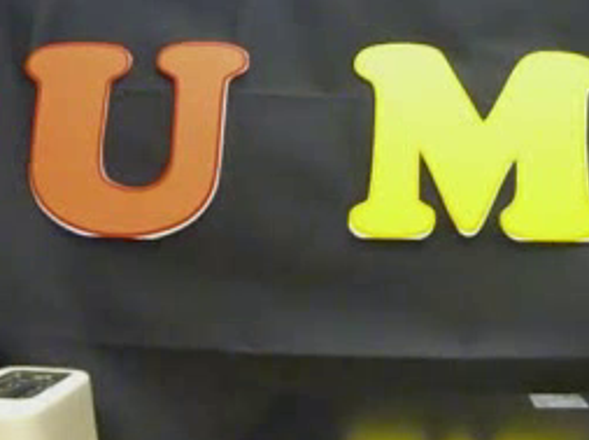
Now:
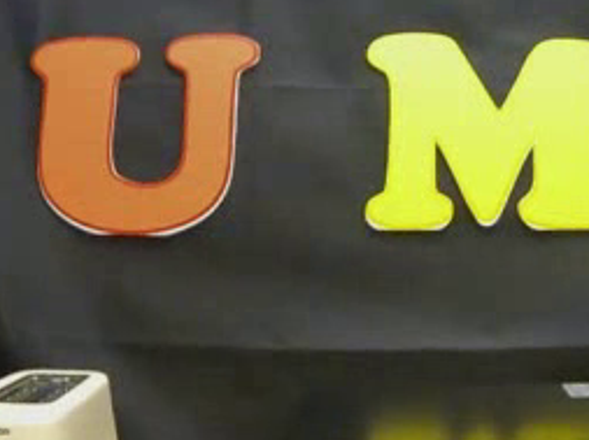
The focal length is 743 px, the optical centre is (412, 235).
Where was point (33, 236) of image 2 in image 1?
[24, 236]
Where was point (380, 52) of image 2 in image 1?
[367, 62]
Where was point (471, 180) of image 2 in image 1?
[454, 190]
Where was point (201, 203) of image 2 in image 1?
[187, 208]
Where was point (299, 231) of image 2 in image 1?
[283, 237]
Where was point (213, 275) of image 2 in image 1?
[197, 279]
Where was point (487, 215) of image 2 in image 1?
[469, 225]
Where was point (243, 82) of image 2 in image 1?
[232, 90]
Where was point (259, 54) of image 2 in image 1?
[248, 62]
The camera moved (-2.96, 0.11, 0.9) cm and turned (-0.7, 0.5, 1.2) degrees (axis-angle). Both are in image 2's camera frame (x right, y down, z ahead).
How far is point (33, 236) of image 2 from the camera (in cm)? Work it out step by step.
Match in image 1: (24, 236)
Lens distortion: too large to triangulate
Depth ≈ 84.9 cm
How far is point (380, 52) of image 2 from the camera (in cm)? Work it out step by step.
Match in image 1: (367, 62)
Lens distortion: too large to triangulate
Depth ≈ 89.3 cm
